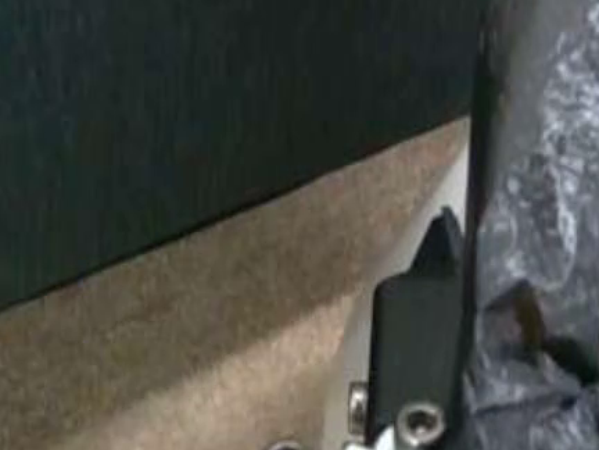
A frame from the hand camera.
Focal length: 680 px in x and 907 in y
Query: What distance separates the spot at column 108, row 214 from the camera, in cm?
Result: Close to 24.5 cm.
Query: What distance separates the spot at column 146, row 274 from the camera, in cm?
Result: Close to 48.5 cm.
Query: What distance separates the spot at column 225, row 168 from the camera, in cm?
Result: Close to 25.9 cm.
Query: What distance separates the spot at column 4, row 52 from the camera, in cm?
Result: Close to 18.2 cm.
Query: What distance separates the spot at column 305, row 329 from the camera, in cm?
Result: Close to 49.3 cm.
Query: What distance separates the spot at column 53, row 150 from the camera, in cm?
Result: Close to 21.1 cm.
